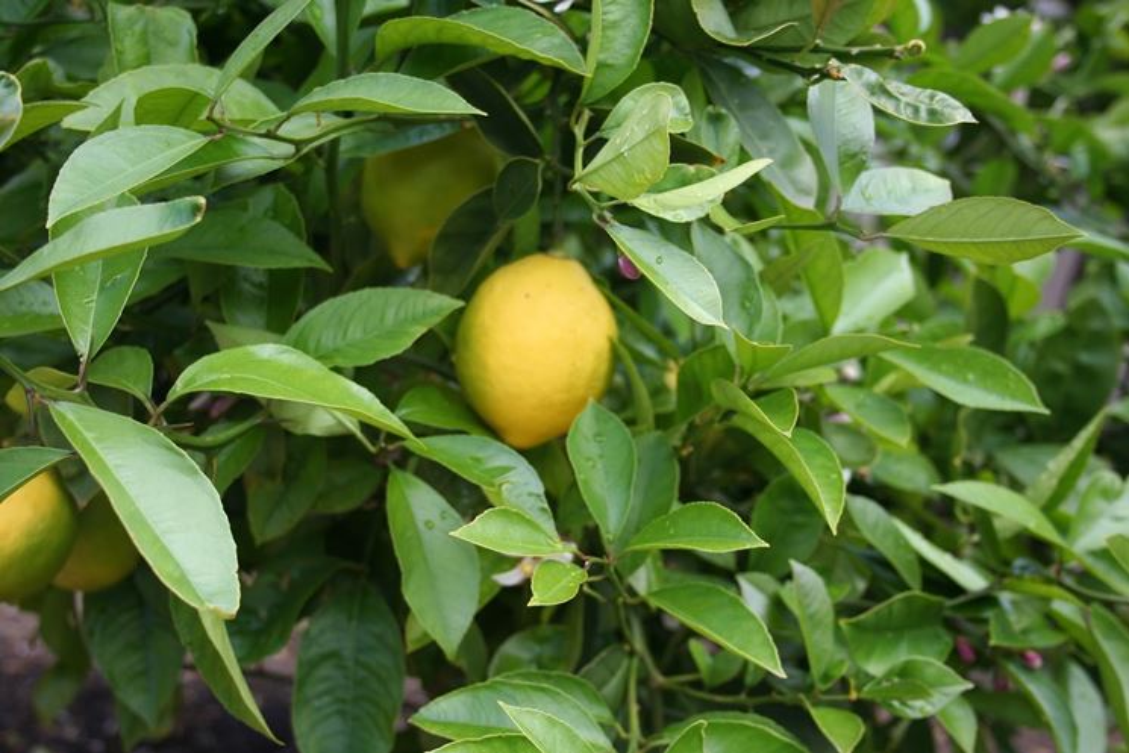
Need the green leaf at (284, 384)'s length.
0.083 metres.
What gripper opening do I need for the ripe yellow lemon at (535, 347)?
0.066 metres.
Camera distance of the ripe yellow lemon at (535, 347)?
0.744 metres.
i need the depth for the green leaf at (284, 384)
0.631 metres.
